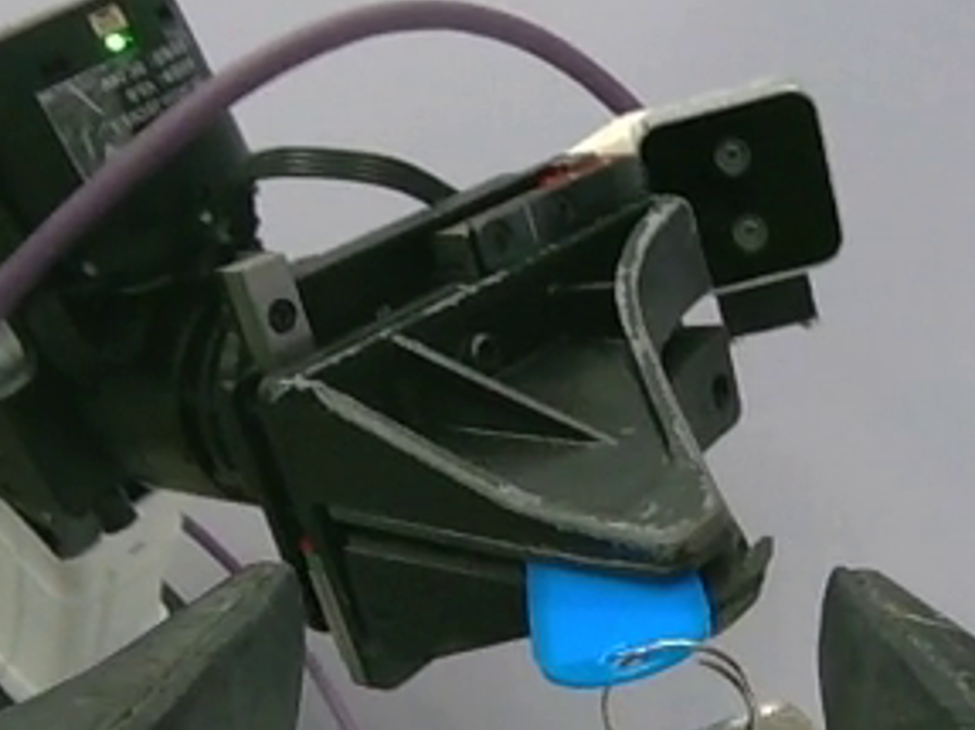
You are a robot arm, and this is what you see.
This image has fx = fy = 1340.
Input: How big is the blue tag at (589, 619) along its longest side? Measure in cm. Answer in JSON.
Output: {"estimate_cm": 2.3}
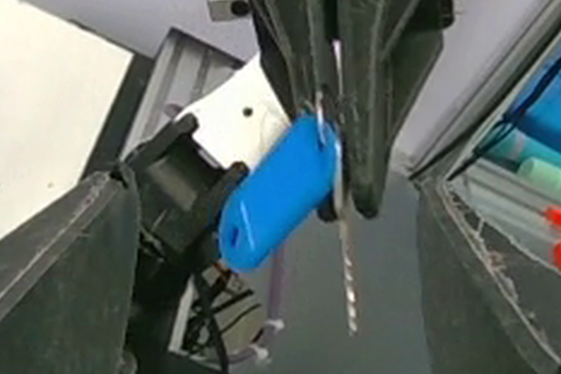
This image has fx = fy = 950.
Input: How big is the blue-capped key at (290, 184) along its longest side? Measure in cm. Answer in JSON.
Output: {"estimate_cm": 4.0}
